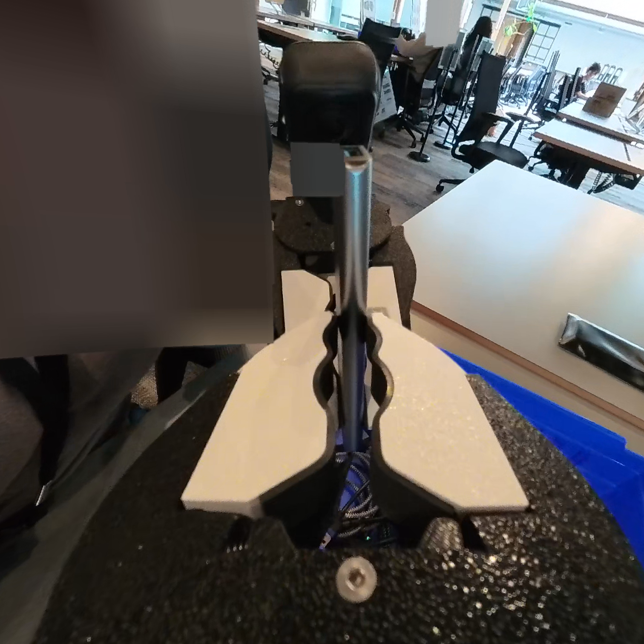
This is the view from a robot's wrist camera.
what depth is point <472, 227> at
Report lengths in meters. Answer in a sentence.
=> Point <472, 227> sits about 0.819 m away.
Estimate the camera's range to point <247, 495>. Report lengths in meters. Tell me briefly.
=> 0.064 m, roughly.
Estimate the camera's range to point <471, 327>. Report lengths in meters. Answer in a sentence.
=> I'd say 0.515 m.
